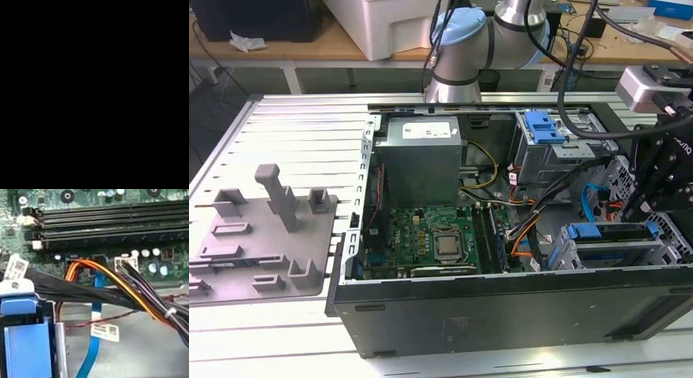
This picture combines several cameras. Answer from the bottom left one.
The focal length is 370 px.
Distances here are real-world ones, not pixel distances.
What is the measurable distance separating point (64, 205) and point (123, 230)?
5.6 centimetres

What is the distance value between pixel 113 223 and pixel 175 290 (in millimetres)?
80

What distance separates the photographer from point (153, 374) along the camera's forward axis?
0.34 m

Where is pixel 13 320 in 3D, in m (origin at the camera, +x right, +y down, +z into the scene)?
(-0.039, 0.017, 0.174)

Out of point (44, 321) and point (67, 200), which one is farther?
point (67, 200)

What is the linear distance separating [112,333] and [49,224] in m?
0.11

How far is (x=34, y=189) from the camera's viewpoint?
0.33 meters

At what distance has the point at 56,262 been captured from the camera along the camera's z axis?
0.32 m

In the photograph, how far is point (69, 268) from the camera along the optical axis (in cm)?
28.8

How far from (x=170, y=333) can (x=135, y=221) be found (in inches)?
4.12

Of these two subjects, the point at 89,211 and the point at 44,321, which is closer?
the point at 44,321

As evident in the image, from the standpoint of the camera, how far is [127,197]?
13.28 inches

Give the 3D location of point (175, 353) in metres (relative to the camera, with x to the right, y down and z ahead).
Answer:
(0.073, 0.064, 0.344)

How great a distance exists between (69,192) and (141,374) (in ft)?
0.57

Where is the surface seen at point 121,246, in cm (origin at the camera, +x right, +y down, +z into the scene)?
(2.2, -3.0, 32.4)

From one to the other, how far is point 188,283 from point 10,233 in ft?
0.53

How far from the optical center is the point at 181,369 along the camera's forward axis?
0.34 meters

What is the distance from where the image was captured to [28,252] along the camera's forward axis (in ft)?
1.04

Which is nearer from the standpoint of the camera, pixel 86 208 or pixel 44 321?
pixel 44 321

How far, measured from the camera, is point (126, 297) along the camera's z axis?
275 millimetres

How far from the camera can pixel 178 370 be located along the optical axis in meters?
0.34
